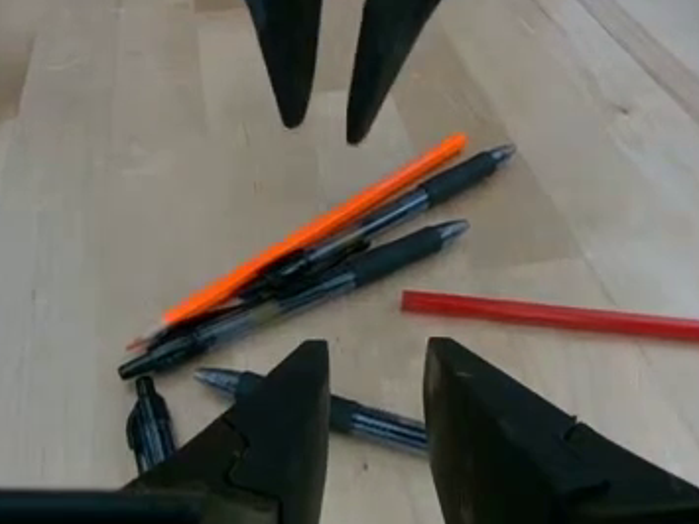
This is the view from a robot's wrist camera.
### Knock the orange pencil @ (217, 292) into the red pencil @ (426, 302): which way does the red pencil @ (426, 302) go on camera, right or left?
(A) left
(B) right
(B)

### Is this statement true or false: the orange pencil @ (217, 292) is not to the left of the red pencil @ (426, 302)?
(A) true
(B) false
(B)

